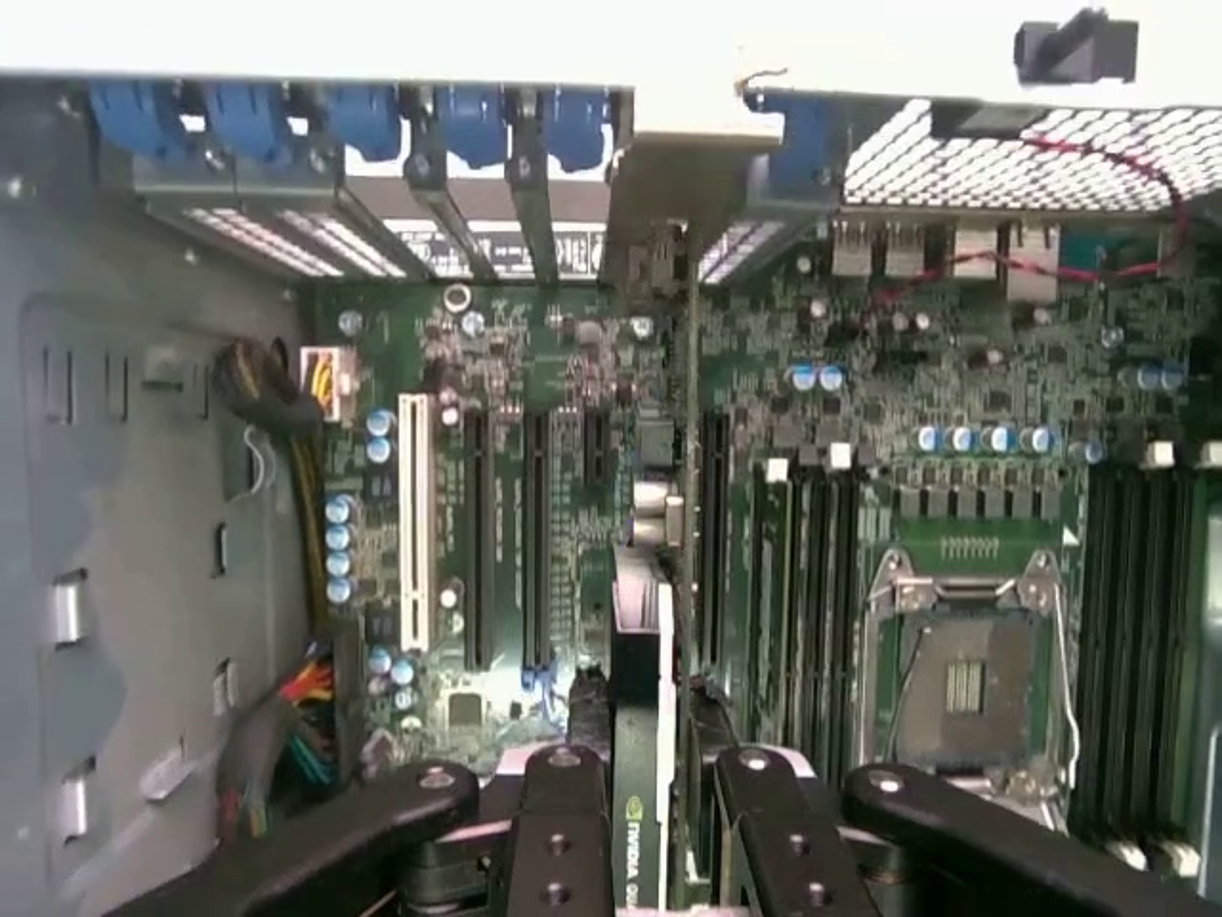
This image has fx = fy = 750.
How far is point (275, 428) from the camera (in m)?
0.203
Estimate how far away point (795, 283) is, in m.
0.262
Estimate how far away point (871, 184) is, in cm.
20.3
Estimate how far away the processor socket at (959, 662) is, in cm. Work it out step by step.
Physical span ≈ 7.4 cm
Edge pixels: (956, 773), (962, 576)
Span in the image = √((962 − 956)² + (773 − 576)²) = 197 px
Distance = focal length × physical span / span in the image = 750 × 7.4 / 197 = 28.2 cm
